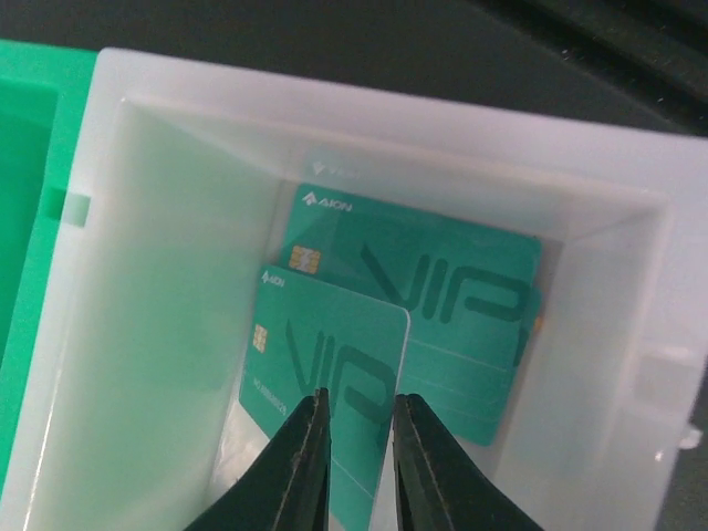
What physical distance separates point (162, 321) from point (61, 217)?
0.04 metres

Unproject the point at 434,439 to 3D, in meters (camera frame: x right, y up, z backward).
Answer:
(0.013, -0.027, -0.068)

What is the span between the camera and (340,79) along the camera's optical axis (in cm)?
16.1

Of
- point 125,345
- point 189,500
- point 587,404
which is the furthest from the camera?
point 189,500

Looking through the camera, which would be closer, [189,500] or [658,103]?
[658,103]

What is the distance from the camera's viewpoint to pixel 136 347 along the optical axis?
108 mm

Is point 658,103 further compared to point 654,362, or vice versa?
point 658,103

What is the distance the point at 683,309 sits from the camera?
6.0 cm

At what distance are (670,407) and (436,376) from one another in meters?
0.09

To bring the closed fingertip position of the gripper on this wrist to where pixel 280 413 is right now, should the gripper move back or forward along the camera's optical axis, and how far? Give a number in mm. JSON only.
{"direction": "forward", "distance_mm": 46}

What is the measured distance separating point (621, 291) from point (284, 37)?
0.15 meters

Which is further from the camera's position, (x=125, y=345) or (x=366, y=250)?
(x=366, y=250)

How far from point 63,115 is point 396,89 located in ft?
0.34

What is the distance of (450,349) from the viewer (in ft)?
0.46

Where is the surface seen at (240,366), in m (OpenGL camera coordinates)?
(-0.041, -0.037, -0.162)

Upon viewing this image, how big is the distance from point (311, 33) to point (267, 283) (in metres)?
0.10

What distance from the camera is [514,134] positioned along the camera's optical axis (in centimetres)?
6.7

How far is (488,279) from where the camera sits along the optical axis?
13.7 cm

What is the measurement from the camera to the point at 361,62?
15.8 cm

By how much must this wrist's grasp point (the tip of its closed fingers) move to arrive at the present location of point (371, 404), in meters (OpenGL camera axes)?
(0.003, -0.001, -0.012)

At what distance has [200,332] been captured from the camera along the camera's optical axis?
133 mm

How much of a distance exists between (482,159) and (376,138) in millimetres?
18

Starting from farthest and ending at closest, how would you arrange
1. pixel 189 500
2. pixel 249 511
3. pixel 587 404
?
1. pixel 189 500
2. pixel 587 404
3. pixel 249 511

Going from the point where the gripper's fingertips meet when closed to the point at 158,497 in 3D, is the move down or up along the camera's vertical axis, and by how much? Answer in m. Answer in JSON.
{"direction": "down", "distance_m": 0.038}

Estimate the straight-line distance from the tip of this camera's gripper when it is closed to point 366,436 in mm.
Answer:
12

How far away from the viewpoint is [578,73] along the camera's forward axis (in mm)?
137

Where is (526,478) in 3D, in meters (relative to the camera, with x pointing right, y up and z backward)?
(0.048, -0.057, -0.116)
